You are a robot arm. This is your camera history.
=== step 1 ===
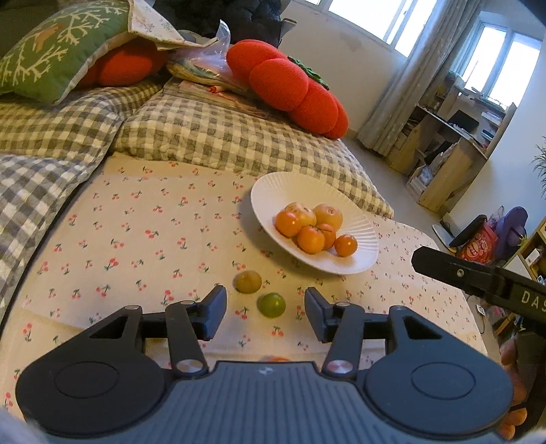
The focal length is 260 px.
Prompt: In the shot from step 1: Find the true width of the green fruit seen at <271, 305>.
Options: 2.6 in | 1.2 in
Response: 1.2 in

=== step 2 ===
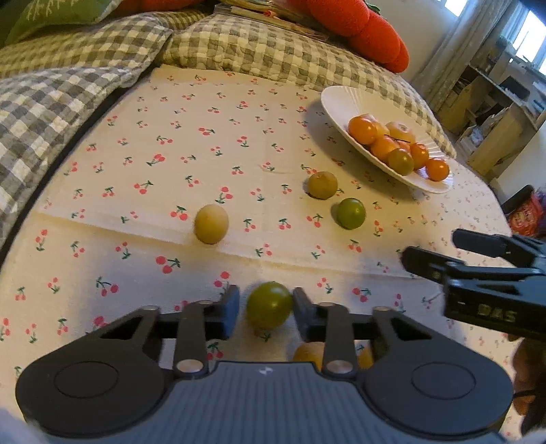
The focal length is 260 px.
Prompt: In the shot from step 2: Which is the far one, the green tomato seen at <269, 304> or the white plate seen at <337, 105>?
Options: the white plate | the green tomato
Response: the white plate

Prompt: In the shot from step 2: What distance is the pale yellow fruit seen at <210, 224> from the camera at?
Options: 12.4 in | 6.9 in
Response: 6.9 in

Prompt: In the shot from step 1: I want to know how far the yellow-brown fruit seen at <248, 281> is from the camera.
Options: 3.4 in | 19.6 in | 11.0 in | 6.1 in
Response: 11.0 in

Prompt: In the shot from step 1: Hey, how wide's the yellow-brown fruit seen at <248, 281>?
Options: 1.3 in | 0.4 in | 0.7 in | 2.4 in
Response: 1.3 in

